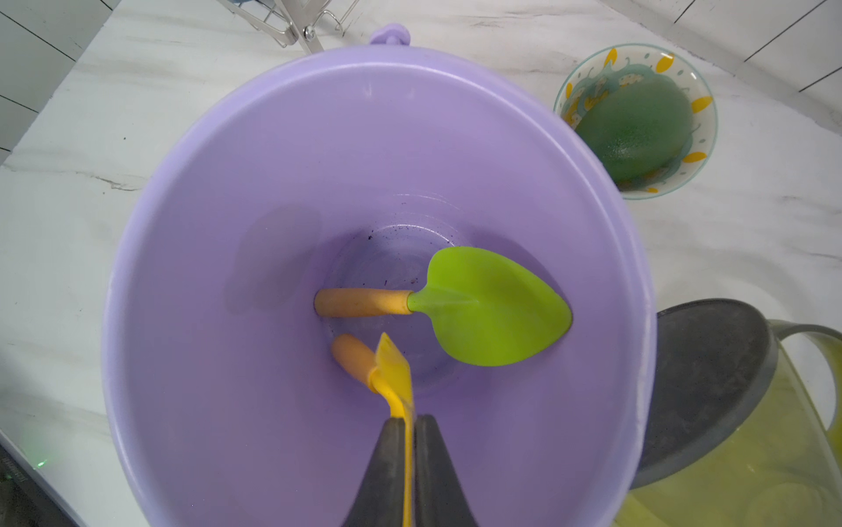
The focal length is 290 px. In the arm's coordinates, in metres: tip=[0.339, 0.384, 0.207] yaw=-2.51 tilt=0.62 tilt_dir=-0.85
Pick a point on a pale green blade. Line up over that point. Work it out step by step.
Pale green blade: pixel (498, 315)
Where the gripper would land: (410, 432)
Error right in the picture ≈ 0.047 m
Error up in the picture ≈ 0.034 m
Picture right, in the arm's axes = (cos(yaw), sin(yaw)) = (cos(-2.51), sin(-2.51)) = (-0.807, -0.590)
Picture up, in the arm's axes = (-sin(yaw), cos(yaw)) = (0.590, -0.807)
Move = error right * picture right + error up * picture up = 0.047 * (-0.807, -0.590) + 0.034 * (0.590, -0.807) = (-0.018, -0.055) m
Target = tip + move = (0.339, 0.384) + (-0.018, -0.055) = (0.321, 0.329) m
Length of the move = sqrt((-0.018)^2 + (-0.055)^2) = 0.058 m
Lined up before moving (within 0.02 m)? 0.058 >= 0.02, so no
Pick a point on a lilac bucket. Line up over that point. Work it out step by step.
Lilac bucket: pixel (378, 154)
Where the gripper would land: (410, 432)
Error right in the picture ≈ -0.023 m
Error up in the picture ≈ 0.118 m
Picture right, in the arm's axes = (cos(yaw), sin(yaw)) = (cos(-2.51), sin(-2.51)) = (-0.807, -0.590)
Picture up, in the arm's axes = (-sin(yaw), cos(yaw)) = (0.590, -0.807)
Move = error right * picture right + error up * picture up = -0.023 * (-0.807, -0.590) + 0.118 * (0.590, -0.807) = (0.088, -0.082) m
Target = tip + move = (0.339, 0.384) + (0.088, -0.082) = (0.427, 0.302) m
Length of the move = sqrt(0.088^2 + (-0.082)^2) = 0.120 m
Lined up before moving (within 0.02 m)? 0.120 >= 0.02, so no
